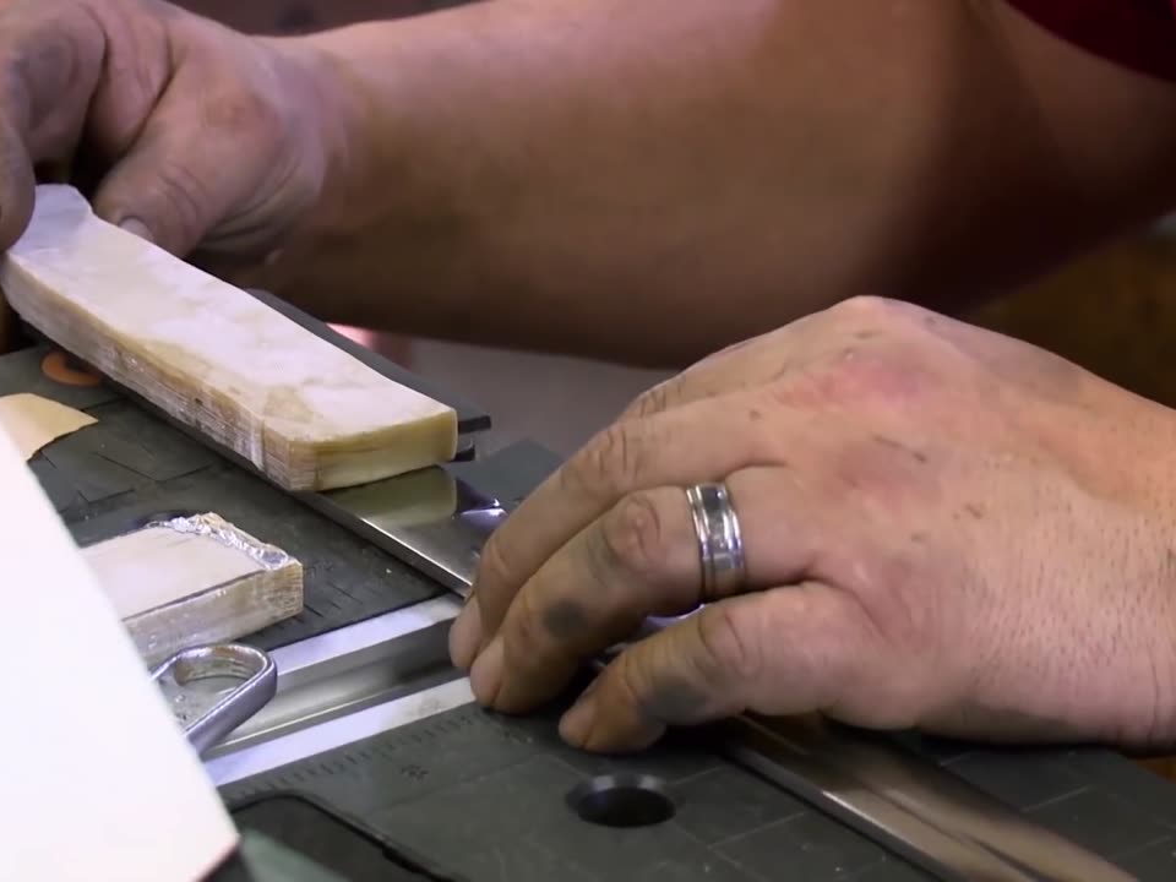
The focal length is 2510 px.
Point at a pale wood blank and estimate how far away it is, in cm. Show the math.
Pixel: (216, 355)
Opposite edges: (15, 245), (429, 464)
Apparent size = √((429 − 15)² + (464 − 245)²) = 468 px
Physical size ≈ 10.4 cm
Distance = focal length × physical size ÷ apparent size = 2510 × 10.4 ÷ 468 = 55.8 cm
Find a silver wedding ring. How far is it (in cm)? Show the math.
Pixel: (717, 539)
Opposite edges: (707, 484), (728, 595)
Apparent size = √((728 − 707)² + (595 − 484)²) = 113 px
Physical size ≈ 2.0 cm
Distance = focal length × physical size ÷ apparent size = 2510 × 2.0 ÷ 113 = 44.4 cm
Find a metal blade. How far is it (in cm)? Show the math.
Pixel: (756, 744)
Opposite edges: (317, 493), (1126, 876)
Apparent size = √((1126 − 317)² + (876 − 493)²) = 895 px
Physical size ≈ 15.6 cm
Distance = focal length × physical size ÷ apparent size = 2510 × 15.6 ÷ 895 = 43.7 cm
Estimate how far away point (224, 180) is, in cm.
69.4
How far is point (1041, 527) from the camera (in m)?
0.452
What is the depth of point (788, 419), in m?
0.459
